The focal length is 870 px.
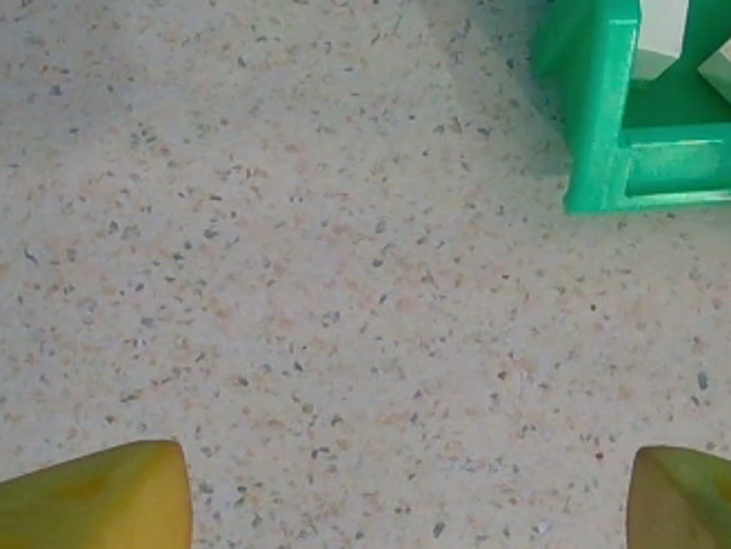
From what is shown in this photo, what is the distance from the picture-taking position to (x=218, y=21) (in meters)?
0.284

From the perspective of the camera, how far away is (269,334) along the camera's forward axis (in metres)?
0.273

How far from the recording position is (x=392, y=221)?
0.278 m

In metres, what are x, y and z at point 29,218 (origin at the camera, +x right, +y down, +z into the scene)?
(-0.105, -0.018, 0.274)

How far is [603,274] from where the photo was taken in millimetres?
279

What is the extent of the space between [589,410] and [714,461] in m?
0.193

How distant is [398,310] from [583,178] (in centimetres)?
7.1

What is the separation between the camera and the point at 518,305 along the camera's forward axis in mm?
277

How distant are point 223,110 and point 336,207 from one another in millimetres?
49

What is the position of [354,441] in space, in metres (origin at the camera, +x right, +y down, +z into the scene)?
(-0.003, 0.050, 0.270)

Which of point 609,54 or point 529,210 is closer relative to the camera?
point 609,54

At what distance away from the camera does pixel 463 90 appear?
11.20 inches

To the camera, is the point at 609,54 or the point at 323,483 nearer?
the point at 609,54

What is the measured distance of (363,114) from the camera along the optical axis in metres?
0.282

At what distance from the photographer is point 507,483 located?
0.271 m

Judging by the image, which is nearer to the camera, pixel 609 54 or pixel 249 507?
pixel 609 54

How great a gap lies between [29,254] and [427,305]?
0.125 metres

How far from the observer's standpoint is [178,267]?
0.274 meters

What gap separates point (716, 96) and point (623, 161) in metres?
0.069

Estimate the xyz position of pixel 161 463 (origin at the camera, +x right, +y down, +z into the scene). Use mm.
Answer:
(-20, 18, 87)

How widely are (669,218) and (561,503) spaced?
9.7cm
